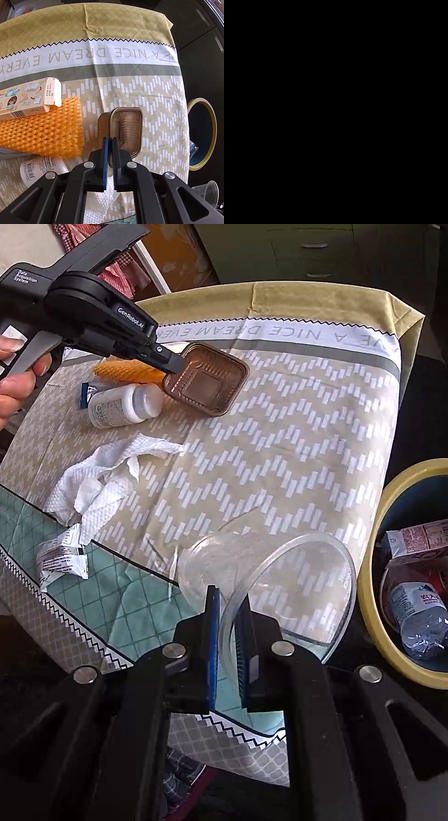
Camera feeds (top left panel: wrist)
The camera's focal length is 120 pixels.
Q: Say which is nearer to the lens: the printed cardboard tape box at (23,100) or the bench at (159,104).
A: The printed cardboard tape box.
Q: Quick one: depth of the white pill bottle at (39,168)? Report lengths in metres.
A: 0.112 m.
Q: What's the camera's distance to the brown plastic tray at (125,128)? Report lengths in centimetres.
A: 15.6 cm.
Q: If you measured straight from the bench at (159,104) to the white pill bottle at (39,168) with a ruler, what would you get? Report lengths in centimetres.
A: 20.8 cm.
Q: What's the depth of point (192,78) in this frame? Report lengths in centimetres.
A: 60.2 cm.
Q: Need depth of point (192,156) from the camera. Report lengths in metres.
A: 0.343 m.
